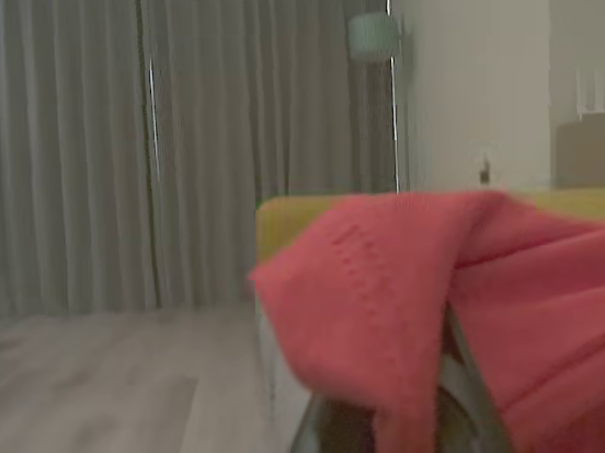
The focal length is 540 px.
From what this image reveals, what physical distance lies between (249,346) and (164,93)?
174.4 cm

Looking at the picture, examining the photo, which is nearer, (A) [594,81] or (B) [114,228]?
(A) [594,81]

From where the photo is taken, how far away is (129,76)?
3.41 metres

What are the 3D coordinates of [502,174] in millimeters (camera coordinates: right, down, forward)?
(784, -206, 2020)

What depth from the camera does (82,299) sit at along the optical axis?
3.42 metres

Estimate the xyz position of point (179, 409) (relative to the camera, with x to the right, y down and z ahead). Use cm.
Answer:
(-38.6, 59.0, 178.7)

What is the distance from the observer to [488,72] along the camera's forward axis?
83.15 inches

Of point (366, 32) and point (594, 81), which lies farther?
point (366, 32)

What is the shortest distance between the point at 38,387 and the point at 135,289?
1.37 m

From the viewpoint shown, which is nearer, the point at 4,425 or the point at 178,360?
the point at 4,425

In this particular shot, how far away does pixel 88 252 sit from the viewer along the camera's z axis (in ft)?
11.23

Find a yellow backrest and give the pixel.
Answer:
[287, 219]

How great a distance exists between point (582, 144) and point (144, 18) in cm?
277.0

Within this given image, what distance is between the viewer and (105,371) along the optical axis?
88.59 inches

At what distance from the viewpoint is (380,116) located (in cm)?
358.0

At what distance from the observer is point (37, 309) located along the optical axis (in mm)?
3405

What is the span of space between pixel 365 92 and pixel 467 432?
11.946 feet

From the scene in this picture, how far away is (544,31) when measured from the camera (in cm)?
167.1
